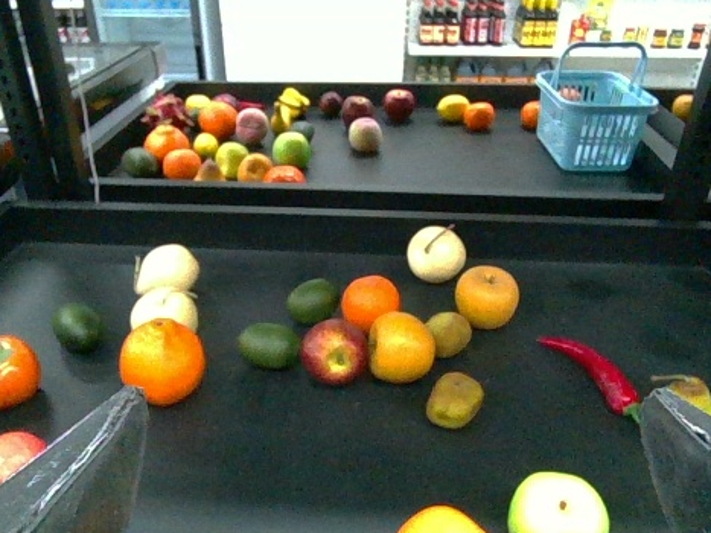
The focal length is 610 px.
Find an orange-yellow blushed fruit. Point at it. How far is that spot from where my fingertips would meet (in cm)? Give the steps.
Where the fingertips would meet: pixel (387, 411), depth ≈ 10.0 cm
Orange-yellow blushed fruit: pixel (401, 346), depth ≈ 72.5 cm
Ahead = object depth - fingertip depth = 72.5 - 10.0 = 62.5 cm
Right of the fingertips ≈ 6.5 cm
Down from the fingertips ≈ 6.3 cm
Straight-line distance = √(ahead² + right² + down²) = √(62.5² + 6.5² + 6.3²) = 63.2 cm
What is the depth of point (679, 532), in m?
0.089
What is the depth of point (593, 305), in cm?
92.2
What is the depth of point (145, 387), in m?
0.691
